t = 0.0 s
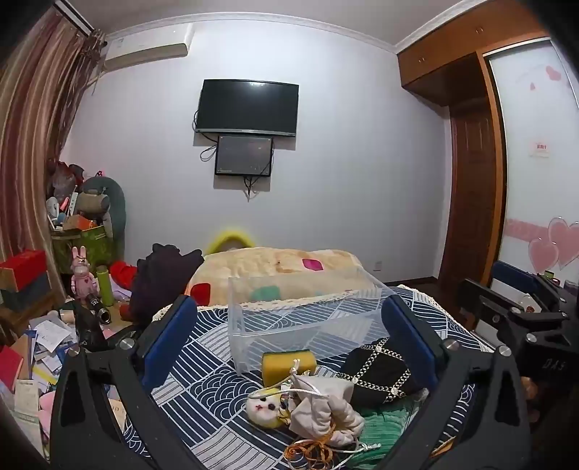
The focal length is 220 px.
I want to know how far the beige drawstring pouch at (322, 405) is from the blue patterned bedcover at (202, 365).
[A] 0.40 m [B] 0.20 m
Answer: B
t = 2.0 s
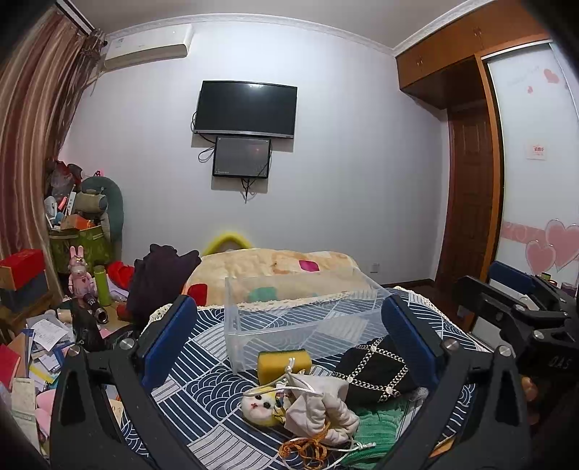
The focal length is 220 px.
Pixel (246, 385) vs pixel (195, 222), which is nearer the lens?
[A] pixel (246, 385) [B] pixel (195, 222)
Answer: A
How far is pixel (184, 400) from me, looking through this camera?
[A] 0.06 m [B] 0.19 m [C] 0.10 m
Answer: B
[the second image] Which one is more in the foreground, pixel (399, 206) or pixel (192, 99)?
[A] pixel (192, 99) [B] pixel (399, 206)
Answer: A
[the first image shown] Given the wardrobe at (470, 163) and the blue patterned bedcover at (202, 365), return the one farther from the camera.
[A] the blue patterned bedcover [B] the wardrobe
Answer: B
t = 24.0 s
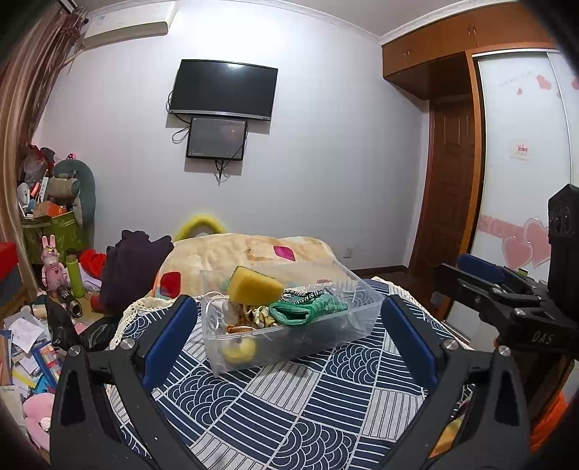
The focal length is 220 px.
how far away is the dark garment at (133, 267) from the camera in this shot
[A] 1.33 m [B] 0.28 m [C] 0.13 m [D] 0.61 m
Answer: D
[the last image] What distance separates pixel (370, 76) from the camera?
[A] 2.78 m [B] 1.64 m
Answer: B
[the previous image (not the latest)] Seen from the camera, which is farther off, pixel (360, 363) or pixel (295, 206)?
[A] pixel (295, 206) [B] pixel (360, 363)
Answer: A
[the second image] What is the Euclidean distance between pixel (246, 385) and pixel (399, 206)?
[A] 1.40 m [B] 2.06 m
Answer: B
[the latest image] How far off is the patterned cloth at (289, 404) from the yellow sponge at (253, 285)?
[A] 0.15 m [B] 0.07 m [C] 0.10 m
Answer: A
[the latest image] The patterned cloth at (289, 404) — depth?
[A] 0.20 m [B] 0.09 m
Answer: A
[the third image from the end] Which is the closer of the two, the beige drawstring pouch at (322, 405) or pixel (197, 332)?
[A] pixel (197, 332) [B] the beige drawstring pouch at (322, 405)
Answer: B
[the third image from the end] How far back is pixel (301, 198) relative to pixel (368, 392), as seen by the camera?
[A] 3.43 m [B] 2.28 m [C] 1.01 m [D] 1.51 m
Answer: D
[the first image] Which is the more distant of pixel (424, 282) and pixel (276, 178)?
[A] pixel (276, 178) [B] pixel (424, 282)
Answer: B
